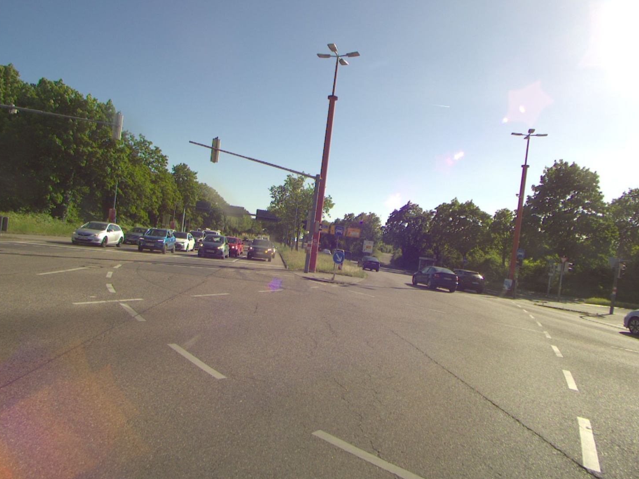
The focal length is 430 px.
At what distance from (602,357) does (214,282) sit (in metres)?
10.9

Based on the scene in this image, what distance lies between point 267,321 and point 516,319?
10.8 m

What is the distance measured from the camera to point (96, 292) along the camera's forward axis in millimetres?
9377

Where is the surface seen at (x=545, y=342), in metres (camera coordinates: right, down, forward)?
(5.47, 2.41, 10.39)

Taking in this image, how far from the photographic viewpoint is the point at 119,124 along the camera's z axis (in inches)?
788

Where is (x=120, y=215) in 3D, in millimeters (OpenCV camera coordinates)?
(-25752, -3001, 56192)

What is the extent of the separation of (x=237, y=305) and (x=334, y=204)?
51974 mm

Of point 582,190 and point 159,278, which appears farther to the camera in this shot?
point 582,190

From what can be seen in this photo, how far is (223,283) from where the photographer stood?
46.8 feet

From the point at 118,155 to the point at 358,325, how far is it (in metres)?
39.8

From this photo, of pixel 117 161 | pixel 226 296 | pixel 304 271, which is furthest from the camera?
pixel 117 161

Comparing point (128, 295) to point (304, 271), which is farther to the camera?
point (304, 271)

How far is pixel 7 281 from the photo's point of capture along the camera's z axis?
946 centimetres

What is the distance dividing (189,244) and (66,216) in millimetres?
17796

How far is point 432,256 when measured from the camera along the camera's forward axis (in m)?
78.6

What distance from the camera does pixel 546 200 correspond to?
48860 mm

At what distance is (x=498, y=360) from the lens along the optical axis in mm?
7489

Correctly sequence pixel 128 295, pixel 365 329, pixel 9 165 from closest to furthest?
pixel 365 329 < pixel 128 295 < pixel 9 165

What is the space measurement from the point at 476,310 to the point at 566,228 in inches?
1490

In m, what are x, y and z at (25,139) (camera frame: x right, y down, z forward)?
(-25.22, -8.24, 37.38)

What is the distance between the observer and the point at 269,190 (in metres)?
60.4

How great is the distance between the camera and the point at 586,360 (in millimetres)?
8876

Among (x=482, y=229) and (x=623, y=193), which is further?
(x=623, y=193)
